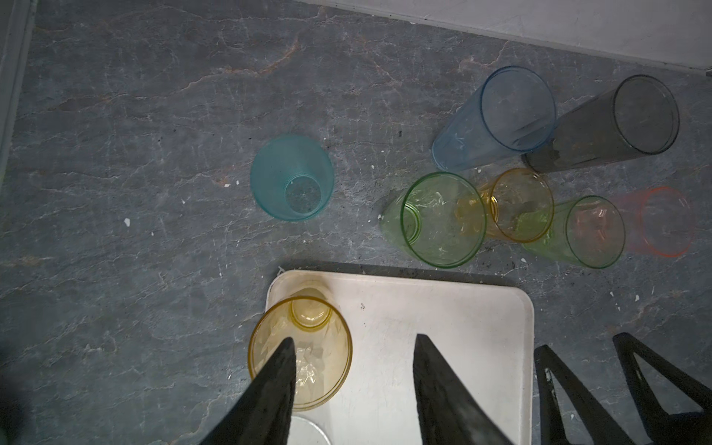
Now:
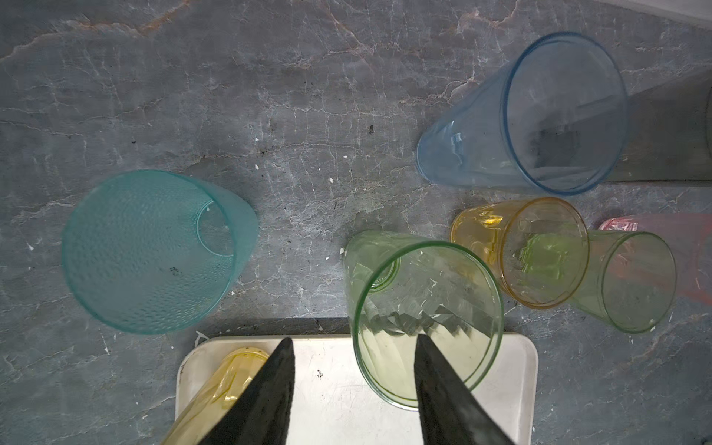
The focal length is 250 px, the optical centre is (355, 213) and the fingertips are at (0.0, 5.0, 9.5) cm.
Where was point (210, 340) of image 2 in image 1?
[287, 272]
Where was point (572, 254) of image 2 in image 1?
[541, 206]
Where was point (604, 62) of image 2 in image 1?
[539, 82]
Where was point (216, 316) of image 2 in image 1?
[292, 256]
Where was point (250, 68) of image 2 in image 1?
[322, 94]
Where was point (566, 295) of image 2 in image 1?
[539, 235]
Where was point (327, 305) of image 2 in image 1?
[368, 255]
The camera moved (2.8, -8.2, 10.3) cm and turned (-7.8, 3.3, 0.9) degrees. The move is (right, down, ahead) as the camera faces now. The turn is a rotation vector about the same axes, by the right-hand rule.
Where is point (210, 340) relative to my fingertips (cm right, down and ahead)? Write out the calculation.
Match in image 1: (287, 272)
Lens distortion: small
With the camera's turn undone = (287, 272) rotated by (7.8, -3.3, -0.9) degrees = (274, 239)
Parallax in y = 239 - 340 = -101 px
Pixels from centre = 239 - 213 = 26 px
Depth = (focal length × move down - pixels from centre × move ahead) / parallax = (250 × (-8.2) - 26 × 10.3) / (-101) = (-2050 - 267.8) / (-101) = -2317.8 / (-101) = 22.9 cm
Right of the camera ≈ -13.3 cm
Down from the camera ≈ 11.0 cm
Offset = (right, down, depth) - fingertips = (-13.3, 11.0, 22.9) - (0.0, 5.0, 9.5) = (-13.3, 6.0, 13.4) cm
Is that point where the fingertips would close? no
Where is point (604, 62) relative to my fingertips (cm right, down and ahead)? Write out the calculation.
Match in image 1: (539, 82)
Lens distortion: small
With the camera's turn undone = (539, 82) rotated by (7.8, -3.3, -0.9) degrees = (530, 39)
Parallax in x = 530 - 604 = -74 px
Pixels from centre = 530 - 355 = 175 px
Depth = (focal length × move right - pixels from centre × move ahead) / parallax = (250 × 2.8 - 175 × 10.3) / (-74) = (700 - 1802.5) / (-74) = -1102.5 / (-74) = 14.9 cm
Right of the camera ≈ 15.0 cm
Down from the camera ≈ -8.4 cm
Offset = (right, down, depth) - fingertips = (15.0, -8.4, 14.9) - (0.0, 5.0, 9.5) = (15.0, -13.4, 5.4) cm
Is that point where the fingertips would close? no
